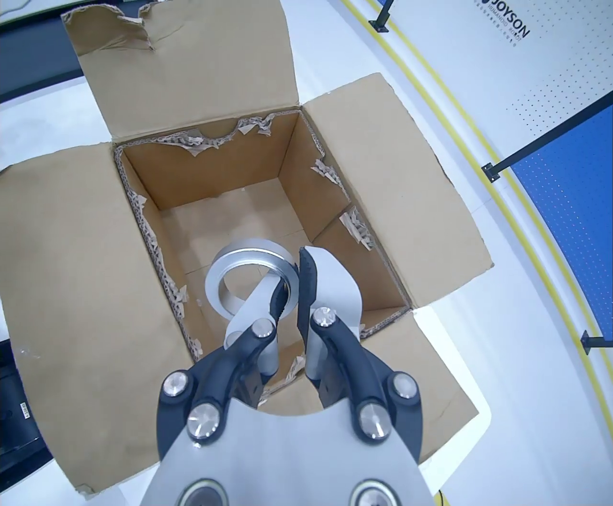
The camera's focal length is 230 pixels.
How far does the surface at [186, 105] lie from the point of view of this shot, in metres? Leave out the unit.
0.26
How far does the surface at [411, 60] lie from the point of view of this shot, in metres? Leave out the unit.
1.80
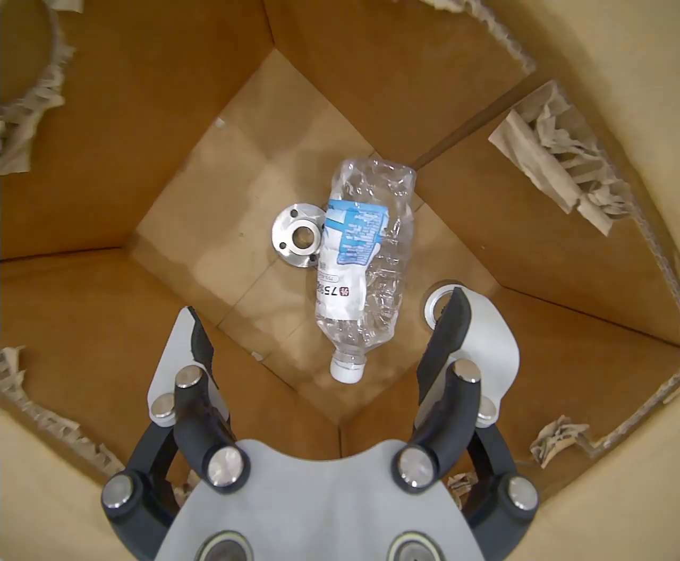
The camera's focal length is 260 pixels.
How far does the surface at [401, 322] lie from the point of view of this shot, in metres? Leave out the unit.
0.26
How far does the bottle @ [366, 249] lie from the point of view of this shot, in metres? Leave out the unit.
0.19
